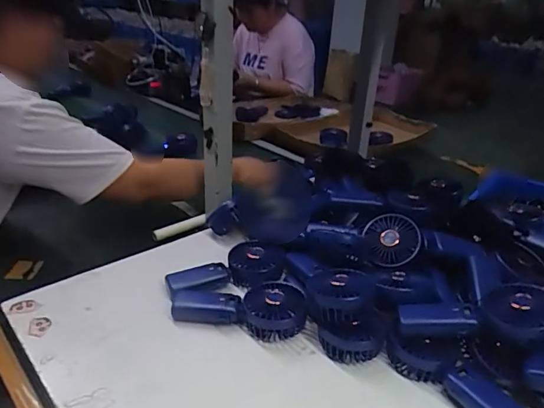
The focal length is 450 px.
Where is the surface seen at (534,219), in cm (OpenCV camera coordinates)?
(46.5, 2.8, 79.7)

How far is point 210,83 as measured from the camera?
2.460 ft

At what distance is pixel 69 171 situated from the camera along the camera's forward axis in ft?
2.498

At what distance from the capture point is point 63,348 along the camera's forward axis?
0.568 metres

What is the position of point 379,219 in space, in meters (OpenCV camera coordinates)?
(0.171, 0.024, 0.716)

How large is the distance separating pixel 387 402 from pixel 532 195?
78.5 centimetres

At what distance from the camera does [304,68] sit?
7.462 feet

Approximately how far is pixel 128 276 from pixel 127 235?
0.161 metres

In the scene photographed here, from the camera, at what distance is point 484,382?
20.37 inches

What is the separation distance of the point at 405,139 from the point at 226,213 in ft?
3.032

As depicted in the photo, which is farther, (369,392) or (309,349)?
(309,349)

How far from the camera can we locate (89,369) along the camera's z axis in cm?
53.8

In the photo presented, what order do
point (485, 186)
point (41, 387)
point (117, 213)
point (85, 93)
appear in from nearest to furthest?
point (41, 387)
point (117, 213)
point (485, 186)
point (85, 93)

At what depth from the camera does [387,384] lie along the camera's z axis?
54.8cm

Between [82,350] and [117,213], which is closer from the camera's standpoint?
[82,350]

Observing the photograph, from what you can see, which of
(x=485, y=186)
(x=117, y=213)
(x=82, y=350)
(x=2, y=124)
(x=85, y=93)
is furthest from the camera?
(x=85, y=93)

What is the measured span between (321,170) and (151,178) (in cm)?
44.0

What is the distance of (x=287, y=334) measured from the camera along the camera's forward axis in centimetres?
59.9

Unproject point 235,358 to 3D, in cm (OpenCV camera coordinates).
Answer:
(-4.6, 19.4, 56.4)

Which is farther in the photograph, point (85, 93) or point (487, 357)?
point (85, 93)

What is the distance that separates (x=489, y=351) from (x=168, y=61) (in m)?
2.124

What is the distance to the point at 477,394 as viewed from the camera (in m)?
0.502

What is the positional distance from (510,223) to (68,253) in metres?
0.779
